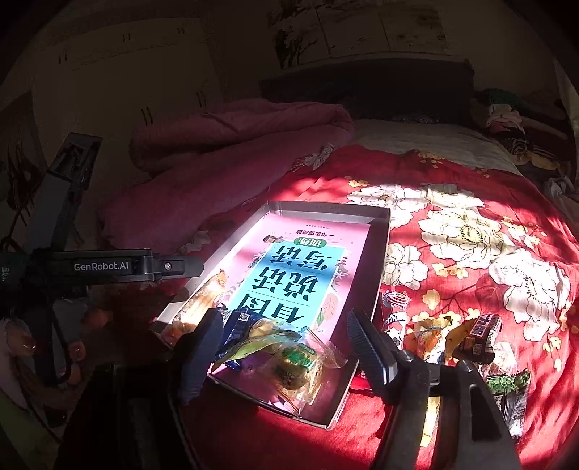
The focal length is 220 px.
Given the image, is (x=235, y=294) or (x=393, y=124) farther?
(x=393, y=124)

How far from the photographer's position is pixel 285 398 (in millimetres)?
144

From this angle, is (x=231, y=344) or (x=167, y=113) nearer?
(x=231, y=344)

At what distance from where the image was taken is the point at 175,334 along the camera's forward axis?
0.660ft

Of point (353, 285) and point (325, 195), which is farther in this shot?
point (325, 195)

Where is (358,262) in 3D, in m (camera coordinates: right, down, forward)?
(0.091, 0.012, 0.269)

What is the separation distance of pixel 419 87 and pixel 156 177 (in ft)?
6.55

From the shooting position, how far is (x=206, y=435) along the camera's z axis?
14.1 cm

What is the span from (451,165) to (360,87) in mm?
1637

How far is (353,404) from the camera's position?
14.7 centimetres

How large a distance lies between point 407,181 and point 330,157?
24.7 centimetres

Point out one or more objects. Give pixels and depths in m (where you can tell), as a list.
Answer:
- dark brown bar [481,336]
- green label [297,365]: 0.155 m
- yellow packet [267,340]: 0.159 m

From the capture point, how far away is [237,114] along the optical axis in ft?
2.31

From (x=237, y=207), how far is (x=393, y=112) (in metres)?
1.76

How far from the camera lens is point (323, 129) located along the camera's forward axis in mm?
765

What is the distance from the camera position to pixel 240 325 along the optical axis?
0.684 feet

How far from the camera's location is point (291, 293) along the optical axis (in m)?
0.26

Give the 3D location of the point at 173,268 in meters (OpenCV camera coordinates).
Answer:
(-0.083, 0.011, 0.149)
